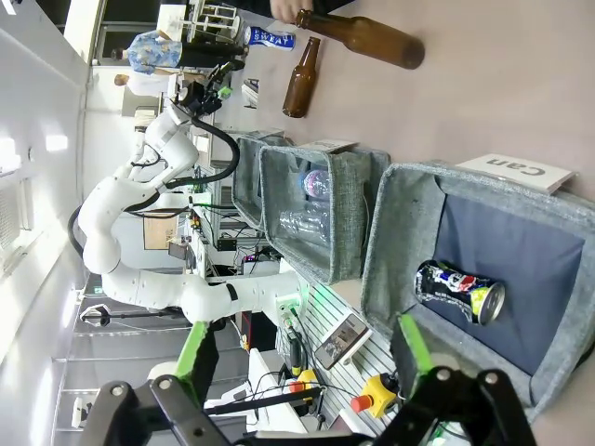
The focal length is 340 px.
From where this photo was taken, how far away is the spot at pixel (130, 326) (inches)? about 166.8 in
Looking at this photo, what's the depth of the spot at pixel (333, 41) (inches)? about 25.3 in
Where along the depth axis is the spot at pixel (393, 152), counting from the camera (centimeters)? about 50.5 cm
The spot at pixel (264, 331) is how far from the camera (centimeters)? about 233.3 cm
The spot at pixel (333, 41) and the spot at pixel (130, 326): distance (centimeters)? about 470.3 cm
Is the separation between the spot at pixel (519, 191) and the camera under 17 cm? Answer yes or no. no
